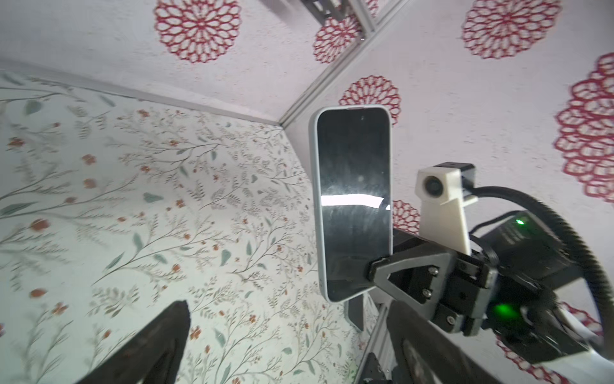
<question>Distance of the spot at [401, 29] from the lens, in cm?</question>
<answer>Maybe 64.6 centimetres.</answer>
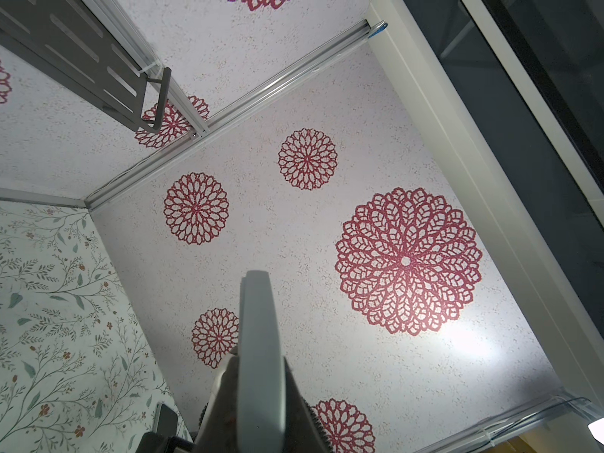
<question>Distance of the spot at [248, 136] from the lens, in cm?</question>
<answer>Maybe 74.9 centimetres.</answer>
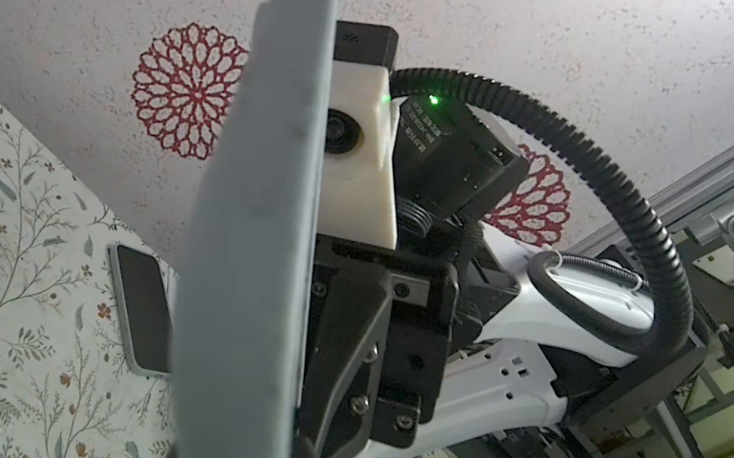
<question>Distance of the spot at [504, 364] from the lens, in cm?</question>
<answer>Maybe 53.2 centimetres.</answer>
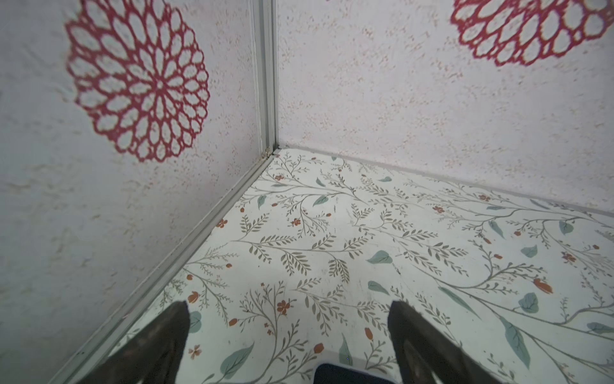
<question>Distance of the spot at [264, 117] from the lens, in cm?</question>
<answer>Maybe 47.6 centimetres.</answer>
